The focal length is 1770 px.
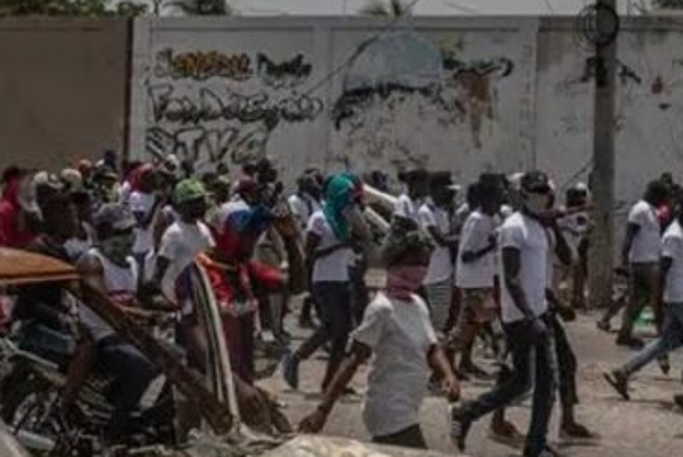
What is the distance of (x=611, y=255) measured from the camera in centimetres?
2137

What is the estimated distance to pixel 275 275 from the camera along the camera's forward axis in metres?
13.3

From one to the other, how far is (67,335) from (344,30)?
59.6 ft

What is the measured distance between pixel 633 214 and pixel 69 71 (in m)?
14.6

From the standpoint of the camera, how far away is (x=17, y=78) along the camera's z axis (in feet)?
96.4

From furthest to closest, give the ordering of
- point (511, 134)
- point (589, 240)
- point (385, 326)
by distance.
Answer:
point (511, 134) → point (589, 240) → point (385, 326)

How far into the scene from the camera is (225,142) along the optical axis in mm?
28071

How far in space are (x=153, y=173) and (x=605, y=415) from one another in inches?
254

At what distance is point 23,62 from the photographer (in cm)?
2933

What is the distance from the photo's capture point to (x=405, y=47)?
87.6 feet

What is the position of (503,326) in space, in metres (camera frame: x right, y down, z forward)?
(1.02, 0.61, 11.04)

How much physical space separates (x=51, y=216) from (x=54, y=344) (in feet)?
5.78

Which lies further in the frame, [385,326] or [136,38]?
[136,38]

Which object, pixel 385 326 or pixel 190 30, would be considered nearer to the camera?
pixel 385 326

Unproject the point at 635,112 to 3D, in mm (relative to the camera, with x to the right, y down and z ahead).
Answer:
(4260, -1683, 25492)

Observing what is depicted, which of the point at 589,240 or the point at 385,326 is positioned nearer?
the point at 385,326

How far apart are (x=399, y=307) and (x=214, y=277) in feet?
12.0

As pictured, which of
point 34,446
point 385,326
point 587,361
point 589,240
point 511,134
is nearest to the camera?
point 34,446

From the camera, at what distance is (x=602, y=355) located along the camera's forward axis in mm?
16907

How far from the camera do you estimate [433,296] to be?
1662 cm

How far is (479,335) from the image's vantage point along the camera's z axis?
15.4 m

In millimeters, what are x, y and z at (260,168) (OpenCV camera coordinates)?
(-798, -597, 17627)

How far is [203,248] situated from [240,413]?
6.35 metres
